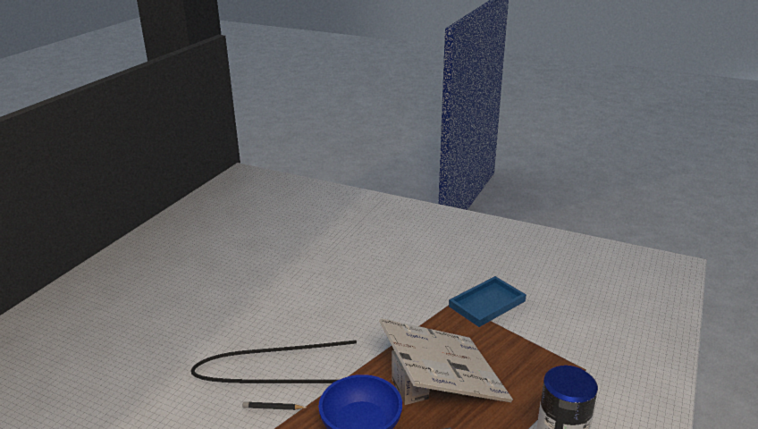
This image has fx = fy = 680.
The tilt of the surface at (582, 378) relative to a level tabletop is 0 degrees.
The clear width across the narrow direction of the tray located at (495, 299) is 6.3 cm.
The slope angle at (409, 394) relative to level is 90 degrees.
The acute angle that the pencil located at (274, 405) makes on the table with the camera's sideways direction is 4 degrees.
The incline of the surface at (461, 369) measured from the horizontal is 27 degrees.
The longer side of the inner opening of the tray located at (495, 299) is 10.5 cm.
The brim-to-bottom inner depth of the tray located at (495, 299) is 0.9 cm.
